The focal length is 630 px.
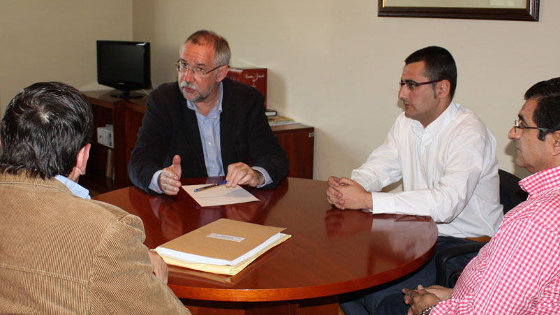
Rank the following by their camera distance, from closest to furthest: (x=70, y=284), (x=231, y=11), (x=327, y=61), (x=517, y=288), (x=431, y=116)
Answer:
1. (x=70, y=284)
2. (x=517, y=288)
3. (x=431, y=116)
4. (x=327, y=61)
5. (x=231, y=11)

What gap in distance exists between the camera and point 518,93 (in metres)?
2.92

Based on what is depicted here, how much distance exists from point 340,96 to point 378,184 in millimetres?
1290

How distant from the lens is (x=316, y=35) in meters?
3.98

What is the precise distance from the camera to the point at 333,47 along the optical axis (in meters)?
3.86

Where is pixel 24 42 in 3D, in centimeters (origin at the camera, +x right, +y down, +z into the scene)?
(-226, -101, 554)

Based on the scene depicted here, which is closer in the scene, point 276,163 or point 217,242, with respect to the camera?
point 217,242

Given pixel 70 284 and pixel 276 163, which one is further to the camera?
pixel 276 163

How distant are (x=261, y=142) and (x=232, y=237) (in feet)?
3.60

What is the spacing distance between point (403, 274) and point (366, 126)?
2065 mm

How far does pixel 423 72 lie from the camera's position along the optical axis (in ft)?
7.93

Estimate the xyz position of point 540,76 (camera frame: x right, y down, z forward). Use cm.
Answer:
(113, -35, 282)

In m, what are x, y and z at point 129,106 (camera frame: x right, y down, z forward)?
(-1.19, -0.40, 4.96)

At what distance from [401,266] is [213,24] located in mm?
3609

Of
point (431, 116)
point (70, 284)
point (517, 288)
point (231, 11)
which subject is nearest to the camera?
point (70, 284)

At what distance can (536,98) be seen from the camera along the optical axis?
5.62 feet

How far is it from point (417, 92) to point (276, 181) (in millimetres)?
650

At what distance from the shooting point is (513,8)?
2.87 meters

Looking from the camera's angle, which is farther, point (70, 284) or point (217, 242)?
point (217, 242)

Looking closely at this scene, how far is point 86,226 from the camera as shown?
3.59 ft

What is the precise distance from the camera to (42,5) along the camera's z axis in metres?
5.59

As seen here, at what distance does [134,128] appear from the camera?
4.98 m

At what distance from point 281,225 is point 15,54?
4.36m
